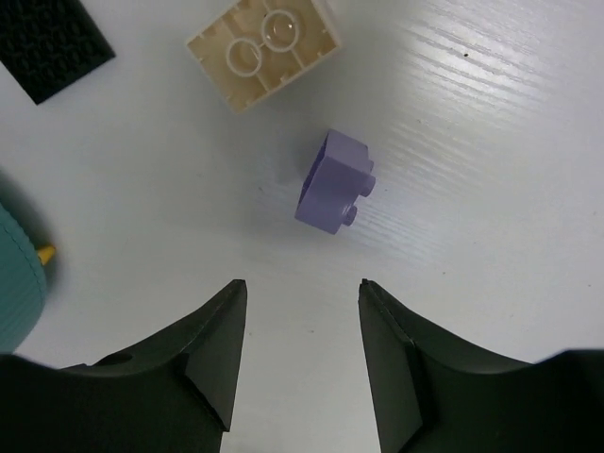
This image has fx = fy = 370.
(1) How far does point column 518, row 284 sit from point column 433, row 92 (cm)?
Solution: 11.6
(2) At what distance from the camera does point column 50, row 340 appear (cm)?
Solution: 27.3
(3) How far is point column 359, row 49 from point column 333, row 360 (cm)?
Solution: 19.1
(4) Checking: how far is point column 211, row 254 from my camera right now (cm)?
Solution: 21.1
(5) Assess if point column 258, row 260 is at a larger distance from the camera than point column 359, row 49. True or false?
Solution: True
